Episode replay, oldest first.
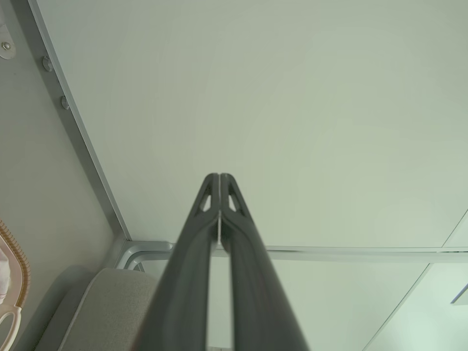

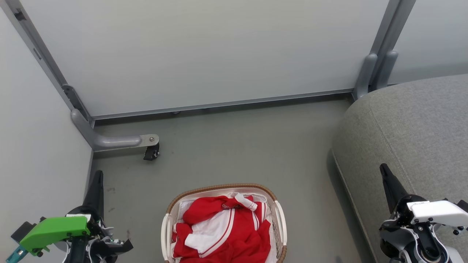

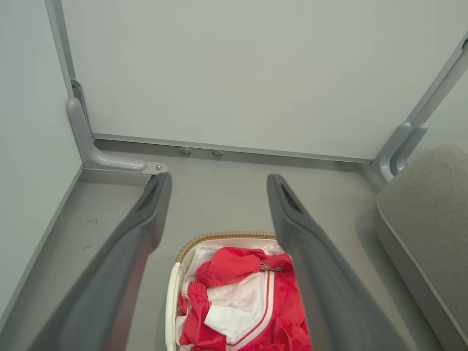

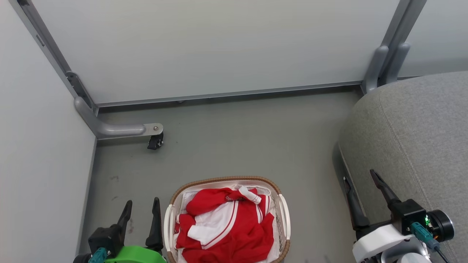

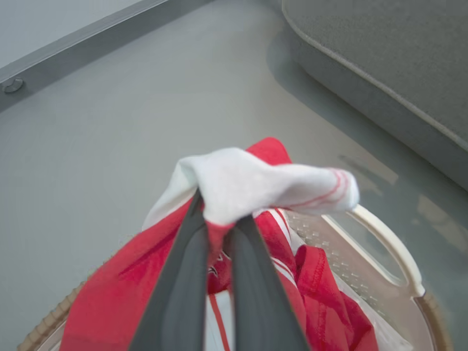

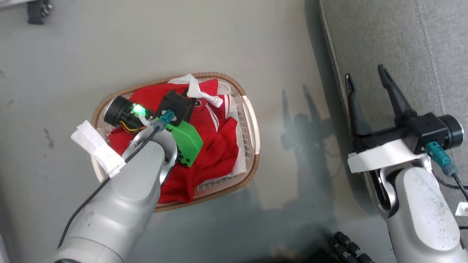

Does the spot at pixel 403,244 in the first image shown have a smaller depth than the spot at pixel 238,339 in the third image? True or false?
false

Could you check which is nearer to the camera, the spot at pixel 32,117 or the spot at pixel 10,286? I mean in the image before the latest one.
spot at pixel 10,286

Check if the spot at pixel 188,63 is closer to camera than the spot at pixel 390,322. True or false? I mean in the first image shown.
true

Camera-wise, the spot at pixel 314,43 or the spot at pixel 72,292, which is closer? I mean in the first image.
spot at pixel 314,43

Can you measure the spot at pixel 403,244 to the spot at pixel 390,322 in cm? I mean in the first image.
52.8

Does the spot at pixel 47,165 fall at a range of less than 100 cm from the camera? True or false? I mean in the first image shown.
true

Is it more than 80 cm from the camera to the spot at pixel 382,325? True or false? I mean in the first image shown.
true

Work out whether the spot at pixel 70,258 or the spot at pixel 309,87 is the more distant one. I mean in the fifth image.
spot at pixel 309,87

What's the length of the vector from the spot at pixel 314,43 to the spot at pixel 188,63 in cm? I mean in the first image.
26.8

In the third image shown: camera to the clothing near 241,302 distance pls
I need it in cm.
38.8

